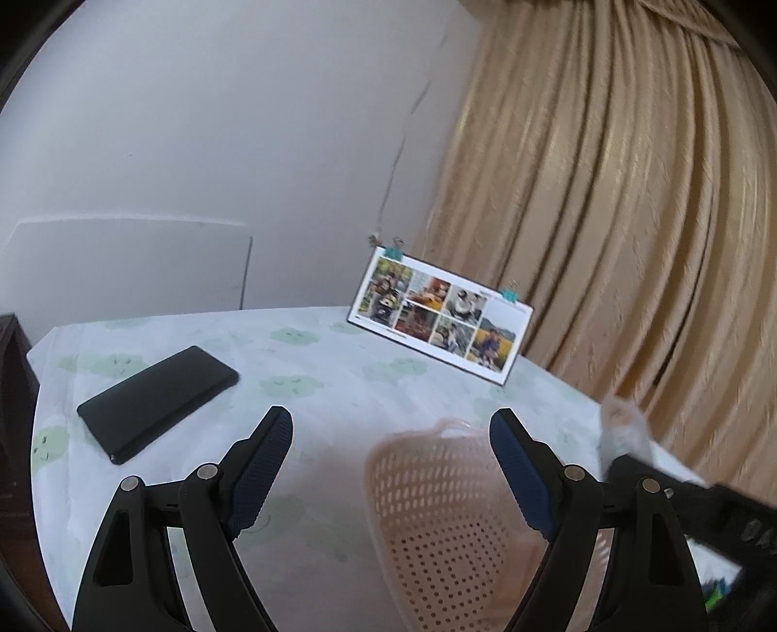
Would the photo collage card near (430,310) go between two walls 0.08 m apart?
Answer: no
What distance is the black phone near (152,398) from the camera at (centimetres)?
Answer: 19.6 cm
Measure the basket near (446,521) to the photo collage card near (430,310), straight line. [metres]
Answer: 0.357 m
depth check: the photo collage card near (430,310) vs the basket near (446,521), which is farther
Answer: the photo collage card
